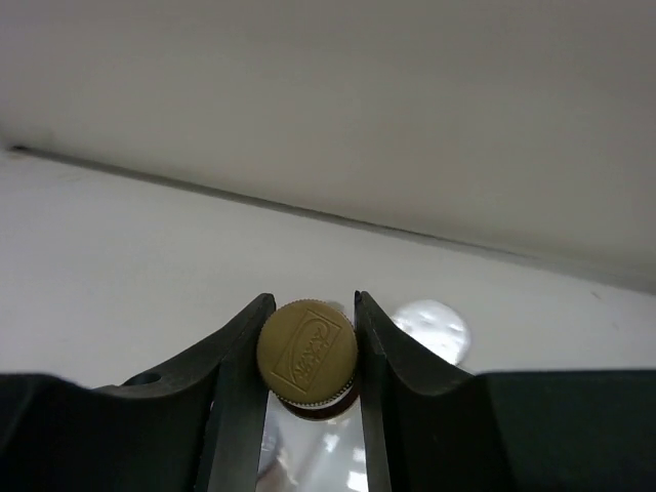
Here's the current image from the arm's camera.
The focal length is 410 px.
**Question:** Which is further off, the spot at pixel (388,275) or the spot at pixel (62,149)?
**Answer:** The spot at pixel (62,149) is more distant.

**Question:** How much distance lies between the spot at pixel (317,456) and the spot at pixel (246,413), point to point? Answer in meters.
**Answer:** Approximately 0.322 m.

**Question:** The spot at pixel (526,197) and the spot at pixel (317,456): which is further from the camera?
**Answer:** The spot at pixel (526,197).

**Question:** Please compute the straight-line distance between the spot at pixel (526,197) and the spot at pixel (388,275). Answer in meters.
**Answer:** Roughly 0.192 m.

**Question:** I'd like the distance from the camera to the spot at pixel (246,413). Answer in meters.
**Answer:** About 0.090 m from the camera.

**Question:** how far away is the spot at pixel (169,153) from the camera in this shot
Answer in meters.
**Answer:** I'd estimate 0.617 m.

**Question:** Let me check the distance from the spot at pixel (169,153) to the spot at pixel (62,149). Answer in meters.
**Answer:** About 0.228 m, straight-line.

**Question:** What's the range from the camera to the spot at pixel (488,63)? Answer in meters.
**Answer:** Maybe 0.394 m.

